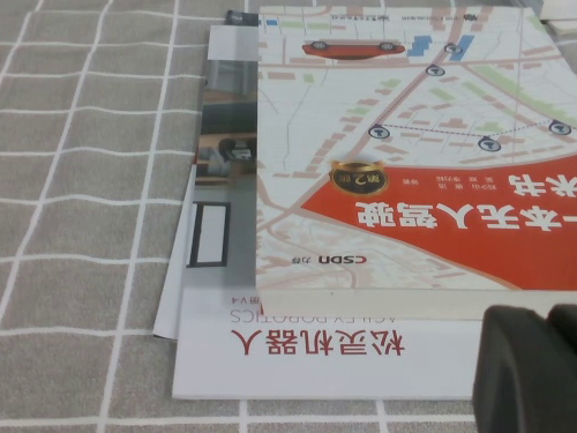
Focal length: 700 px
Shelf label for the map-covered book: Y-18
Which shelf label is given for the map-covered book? Y-18
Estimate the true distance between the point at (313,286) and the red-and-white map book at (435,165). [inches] 3.8 in
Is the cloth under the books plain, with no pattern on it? No, it has a grid of pale lines.
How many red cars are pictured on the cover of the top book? There is one red car on the cover.
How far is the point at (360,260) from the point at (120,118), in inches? 7.6 in
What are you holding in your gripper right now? I don't appear to be holding anything.
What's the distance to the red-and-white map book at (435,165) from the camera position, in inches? 12.9 in
